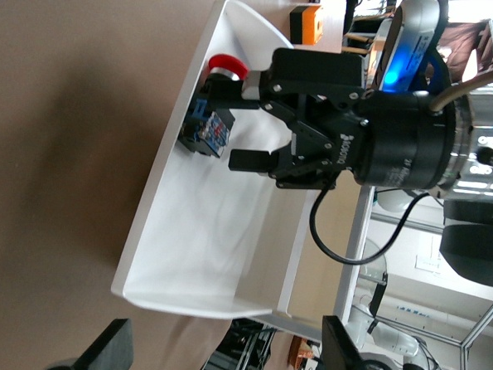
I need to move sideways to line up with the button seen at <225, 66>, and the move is 0.9 centimeters to the left.
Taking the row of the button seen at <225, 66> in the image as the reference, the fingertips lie below it.
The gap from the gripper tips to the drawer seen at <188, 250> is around 15.4 centimeters.
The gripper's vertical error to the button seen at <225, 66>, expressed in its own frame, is 16.3 centimeters up.
